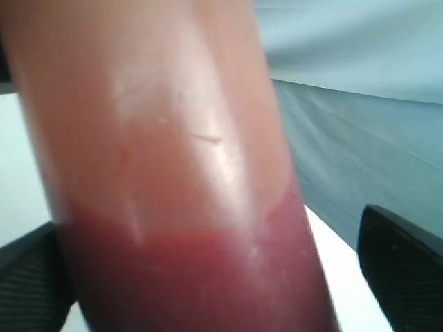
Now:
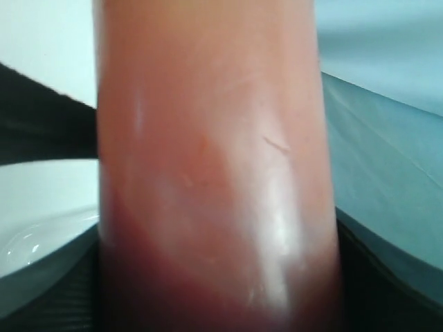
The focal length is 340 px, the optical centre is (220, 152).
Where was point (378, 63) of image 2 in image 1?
[350, 65]
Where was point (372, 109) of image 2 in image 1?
[356, 109]
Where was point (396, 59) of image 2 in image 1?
[365, 57]
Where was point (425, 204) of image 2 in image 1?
[431, 190]
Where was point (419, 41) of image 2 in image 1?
[382, 36]
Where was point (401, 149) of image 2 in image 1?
[394, 141]
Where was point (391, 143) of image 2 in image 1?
[382, 138]
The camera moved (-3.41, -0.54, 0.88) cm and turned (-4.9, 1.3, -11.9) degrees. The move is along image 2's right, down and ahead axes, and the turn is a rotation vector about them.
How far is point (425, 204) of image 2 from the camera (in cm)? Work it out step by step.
In image 1: (431, 190)
Lens distortion: small
Without the rotation = (431, 190) rotated by (4.9, -1.3, 11.9) degrees = (409, 201)
Parallax in x = 409 - 425 = -16 px
Pixels from centre = 409 - 220 = 189 px
Depth = (focal length * move right - pixels from centre * move ahead) / parallax = (340 * (-3.41) - 189 * 0.88) / (-16) = (-1159.4 - 166.32) / (-16) = -1325.72 / (-16) = 82.9 cm
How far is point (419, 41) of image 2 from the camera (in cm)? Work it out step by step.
In image 1: (382, 36)
Lens distortion: small
Without the rotation = (382, 36) rotated by (4.9, -1.3, 11.9) degrees = (401, 41)
Parallax in x = 401 - 419 = -18 px
Pixels from centre = 401 - 220 = 181 px
Depth = (focal length * move right - pixels from centre * move ahead) / parallax = (340 * (-3.41) - 181 * 0.88) / (-18) = (-1159.4 - 159.28) / (-18) = -1318.68 / (-18) = 73.3 cm
